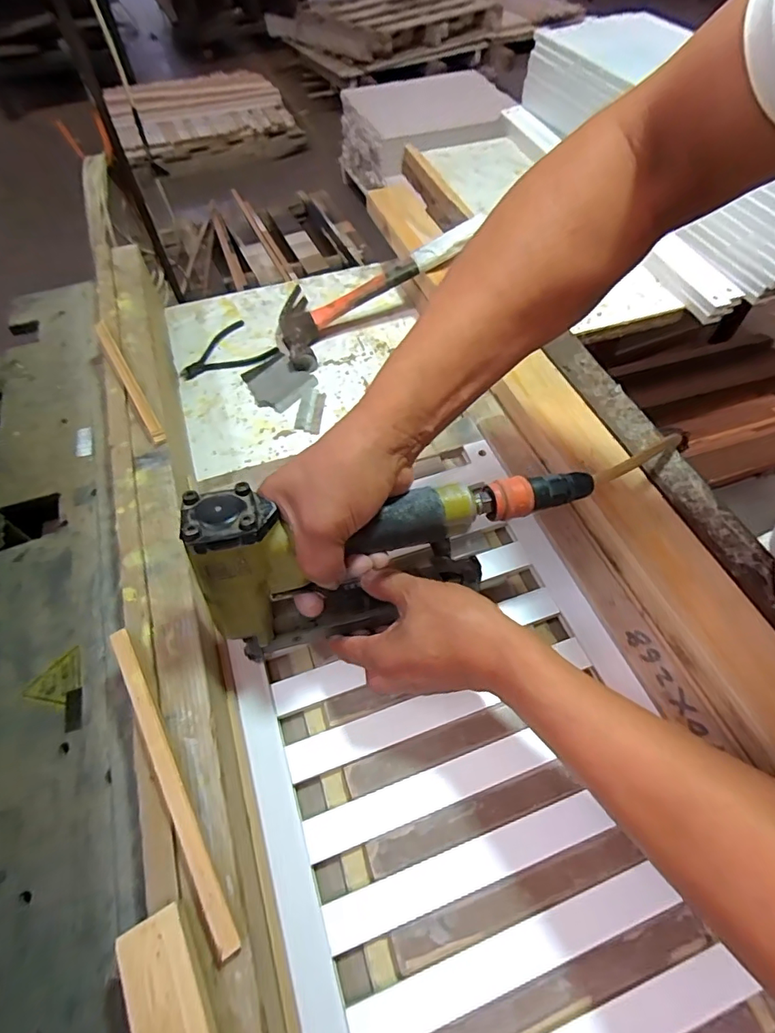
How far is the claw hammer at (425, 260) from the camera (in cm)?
62.6
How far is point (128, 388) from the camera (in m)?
0.473
